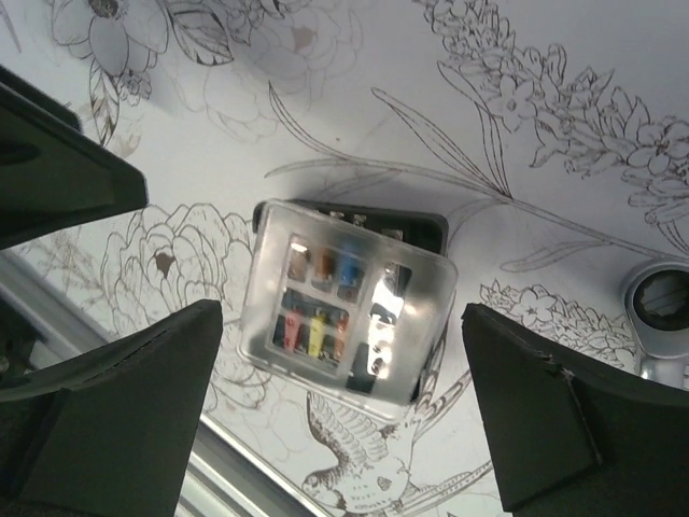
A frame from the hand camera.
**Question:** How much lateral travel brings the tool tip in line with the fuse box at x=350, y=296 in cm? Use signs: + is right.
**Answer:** 0.7

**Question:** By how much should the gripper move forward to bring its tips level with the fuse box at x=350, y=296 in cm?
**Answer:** 2.4

